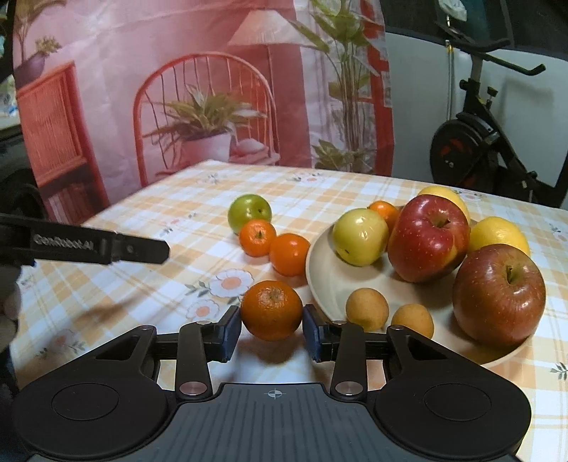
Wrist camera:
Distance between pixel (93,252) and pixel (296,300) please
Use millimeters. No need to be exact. 108 millimeters
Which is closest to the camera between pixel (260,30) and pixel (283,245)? pixel (283,245)
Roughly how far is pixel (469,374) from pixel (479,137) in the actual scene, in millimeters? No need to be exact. 1252 millimeters
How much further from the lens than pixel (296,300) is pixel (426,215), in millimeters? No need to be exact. 28 millimeters
